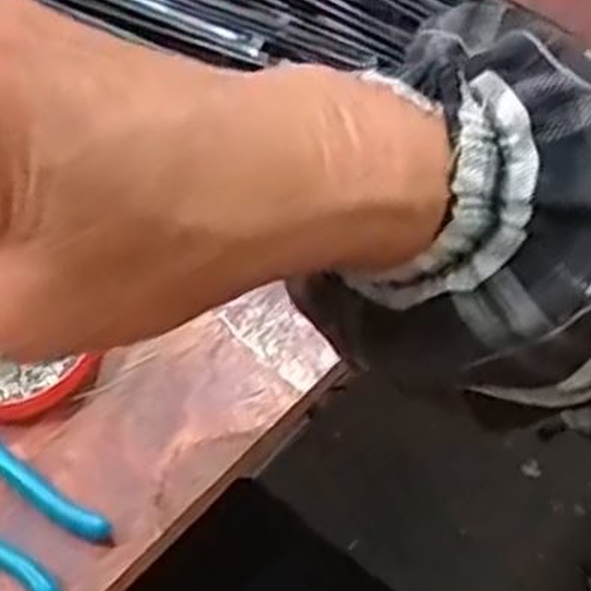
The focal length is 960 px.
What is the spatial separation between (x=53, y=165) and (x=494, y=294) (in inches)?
4.09

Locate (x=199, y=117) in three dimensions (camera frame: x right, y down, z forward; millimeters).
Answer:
(-18, -34, 180)

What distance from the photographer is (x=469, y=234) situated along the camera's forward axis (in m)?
0.21

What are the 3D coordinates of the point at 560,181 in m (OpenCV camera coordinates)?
(0.058, -0.025, 0.210)

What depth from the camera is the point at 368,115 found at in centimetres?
20.7

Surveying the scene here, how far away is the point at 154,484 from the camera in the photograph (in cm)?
40.4

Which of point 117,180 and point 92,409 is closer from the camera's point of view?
point 117,180

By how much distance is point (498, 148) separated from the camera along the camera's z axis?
213 millimetres

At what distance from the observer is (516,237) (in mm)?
215

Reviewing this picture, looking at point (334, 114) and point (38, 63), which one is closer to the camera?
point (38, 63)

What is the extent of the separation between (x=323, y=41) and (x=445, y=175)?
12.95 inches

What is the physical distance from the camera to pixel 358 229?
20.1 centimetres

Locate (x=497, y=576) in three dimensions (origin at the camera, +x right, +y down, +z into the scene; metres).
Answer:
(0.234, 0.325, 1.116)

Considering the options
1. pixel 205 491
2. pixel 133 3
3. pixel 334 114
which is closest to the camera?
pixel 334 114

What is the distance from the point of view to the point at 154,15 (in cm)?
53.6

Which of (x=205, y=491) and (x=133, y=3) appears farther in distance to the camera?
(x=133, y=3)

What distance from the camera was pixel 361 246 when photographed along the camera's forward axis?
0.671ft

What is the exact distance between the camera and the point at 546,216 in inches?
8.25

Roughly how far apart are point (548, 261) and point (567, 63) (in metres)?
0.05

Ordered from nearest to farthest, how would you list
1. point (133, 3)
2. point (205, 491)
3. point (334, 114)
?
1. point (334, 114)
2. point (205, 491)
3. point (133, 3)

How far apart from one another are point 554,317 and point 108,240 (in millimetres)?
99
